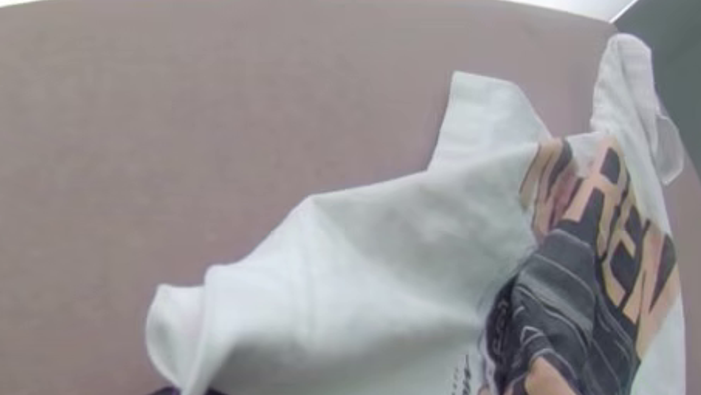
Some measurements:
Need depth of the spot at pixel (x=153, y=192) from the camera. 26.2cm
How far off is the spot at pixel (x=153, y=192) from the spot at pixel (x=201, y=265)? 4.6cm
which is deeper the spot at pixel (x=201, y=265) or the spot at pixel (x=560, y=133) the spot at pixel (x=560, y=133)
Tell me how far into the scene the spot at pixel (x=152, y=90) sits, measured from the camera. 28.9cm
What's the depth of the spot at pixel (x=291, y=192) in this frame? 30.4cm
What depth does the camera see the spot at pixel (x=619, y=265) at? 38.9cm
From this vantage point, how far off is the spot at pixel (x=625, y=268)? 39.2cm
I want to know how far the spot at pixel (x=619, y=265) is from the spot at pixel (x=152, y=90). 36.3cm
